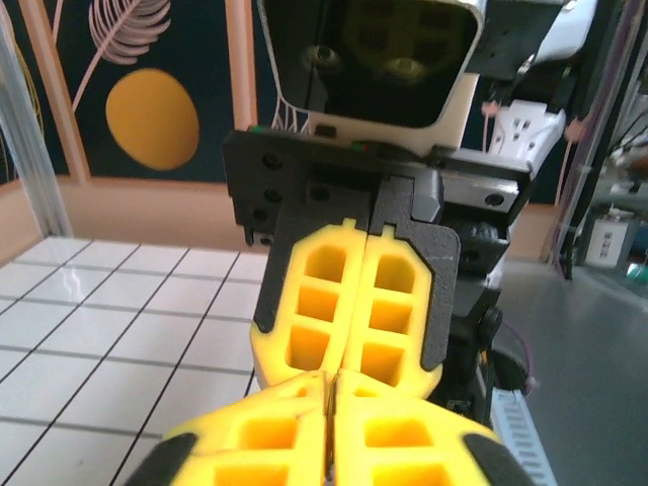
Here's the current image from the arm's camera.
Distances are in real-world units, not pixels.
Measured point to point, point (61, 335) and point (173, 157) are thirty-seven centimetres apart.
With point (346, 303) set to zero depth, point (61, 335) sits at forty-five centimetres.
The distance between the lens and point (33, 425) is forty-three centimetres.
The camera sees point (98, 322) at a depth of fifty-eight centimetres.
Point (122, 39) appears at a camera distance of sixty-eight centimetres.
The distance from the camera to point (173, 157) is seventy-seven centimetres.
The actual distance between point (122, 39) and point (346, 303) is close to seventy-six centimetres.
